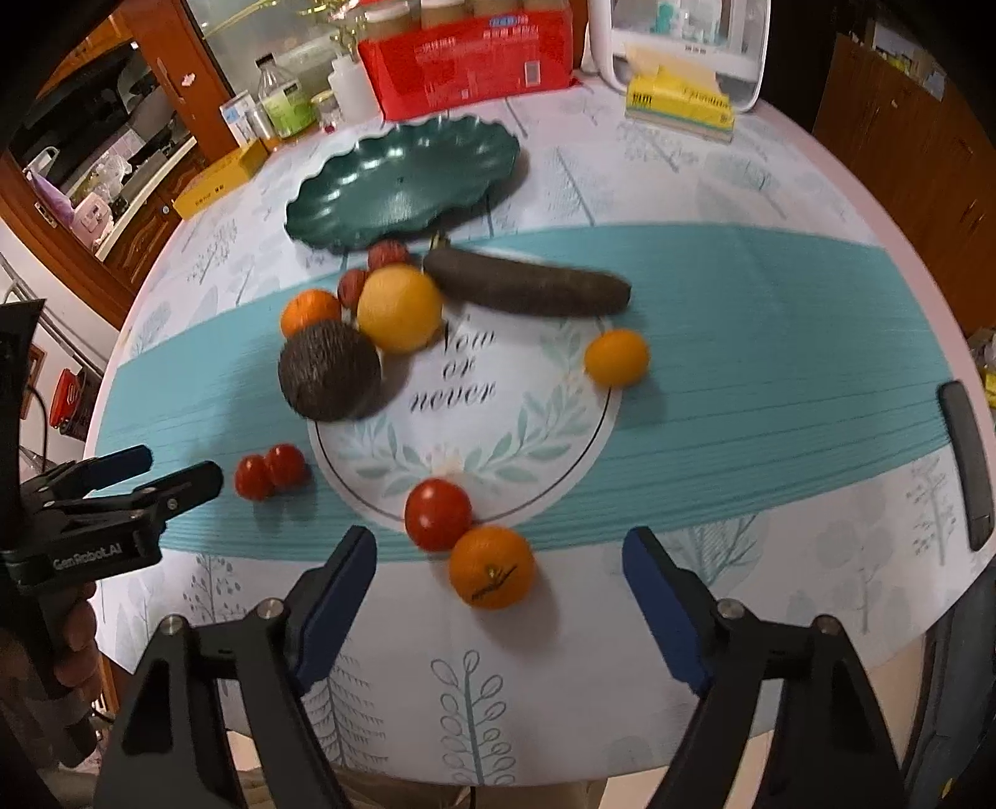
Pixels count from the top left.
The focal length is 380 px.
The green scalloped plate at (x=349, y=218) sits 30.4cm from the camera.
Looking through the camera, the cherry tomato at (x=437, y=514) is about 17.3cm away.
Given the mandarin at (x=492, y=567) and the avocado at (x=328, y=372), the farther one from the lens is the avocado.
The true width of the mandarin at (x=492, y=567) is 3.9cm.
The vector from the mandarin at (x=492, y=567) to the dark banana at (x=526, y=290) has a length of 15.2cm.
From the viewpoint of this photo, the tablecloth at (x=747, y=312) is 21.8cm away.
